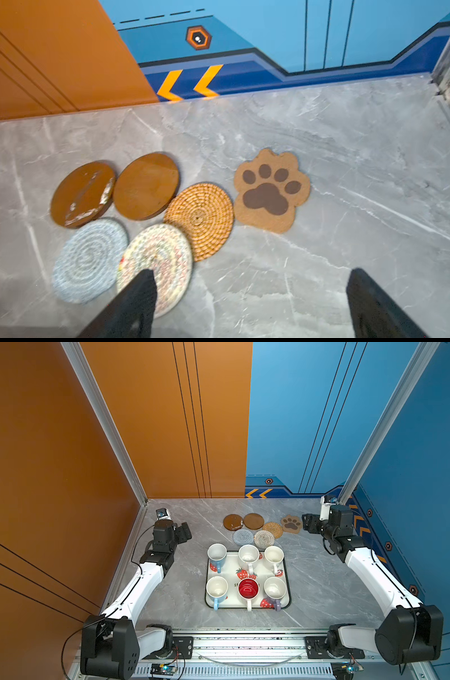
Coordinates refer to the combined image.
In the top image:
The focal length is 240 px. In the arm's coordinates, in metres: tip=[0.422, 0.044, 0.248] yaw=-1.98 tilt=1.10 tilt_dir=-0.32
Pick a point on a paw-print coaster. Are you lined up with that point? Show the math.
Paw-print coaster: pixel (269, 191)
Spot straight below the gripper: (285, 311)
Offset right in the picture ≈ -0.012 m
Offset up in the picture ≈ 0.142 m
Picture right, in the arm's axes = (cos(yaw), sin(yaw)) = (cos(-1.98), sin(-1.98)) = (-0.398, -0.917)
Picture up, in the arm's axes = (-sin(yaw), cos(yaw)) = (0.917, -0.398)
Move = offset right · picture right + offset up · picture up = -0.012 · (-0.398, -0.917) + 0.142 · (0.917, -0.398) = (0.135, -0.046) m
Target = tip + move = (0.422, 0.044) + (0.135, -0.046) = (0.557, -0.002) m
Distance to move = √(0.135² + (-0.046)²) = 0.143 m
Lined up (within 0.02 m)? 0.143 ≥ 0.02, so no
